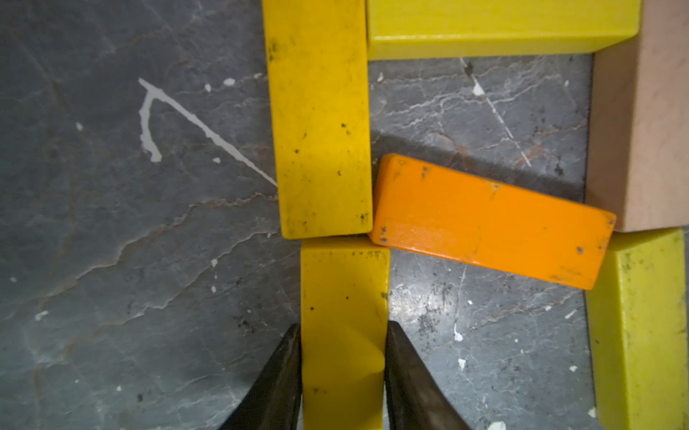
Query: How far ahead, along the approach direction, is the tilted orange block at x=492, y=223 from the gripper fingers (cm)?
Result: Approx. 0.8 cm
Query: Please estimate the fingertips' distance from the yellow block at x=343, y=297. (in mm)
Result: Approx. 28 mm
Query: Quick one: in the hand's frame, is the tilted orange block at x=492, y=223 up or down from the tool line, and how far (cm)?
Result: 4.6 cm up
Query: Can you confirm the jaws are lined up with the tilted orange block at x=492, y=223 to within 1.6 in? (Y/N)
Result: N
